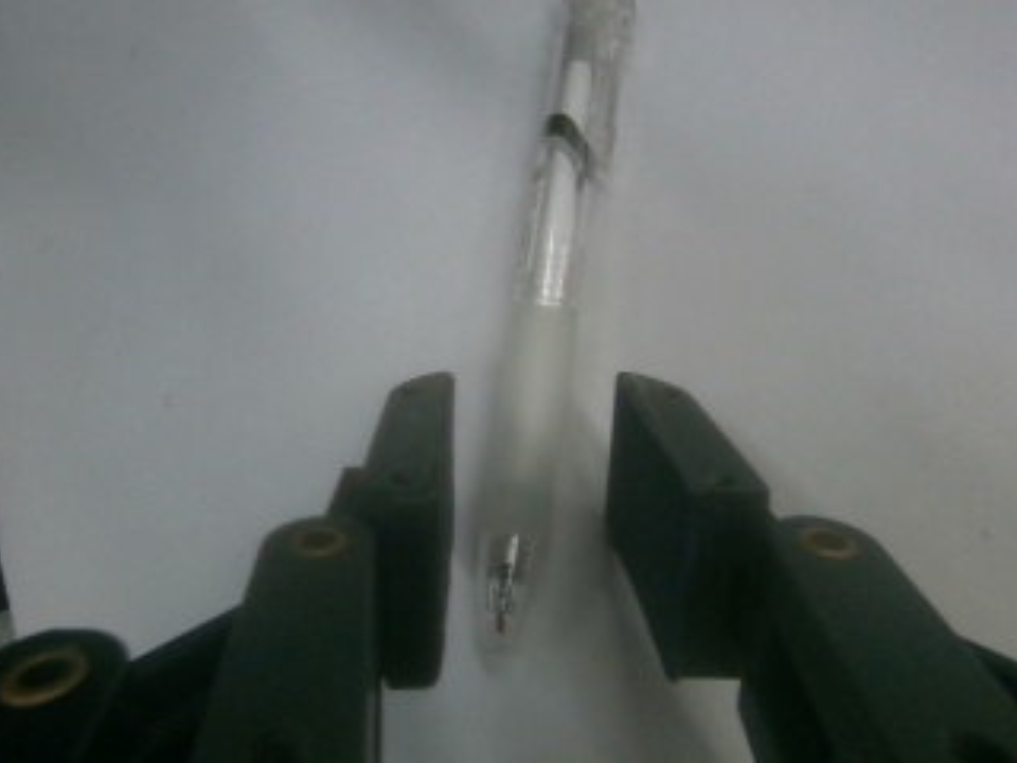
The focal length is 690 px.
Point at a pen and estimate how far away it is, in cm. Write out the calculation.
Location: (532, 392)
Opposite edges: (512, 317), (572, 327)
Size in pixels = √((572 - 512)² + (327 - 317)²) = 61 px
Physical size ≈ 1.0 cm
Depth = focal length · physical size / size in pixels = 690 · 1.0 / 61 = 11.3 cm
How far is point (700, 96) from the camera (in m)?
0.144
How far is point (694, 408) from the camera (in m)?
0.084
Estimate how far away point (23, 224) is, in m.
0.146
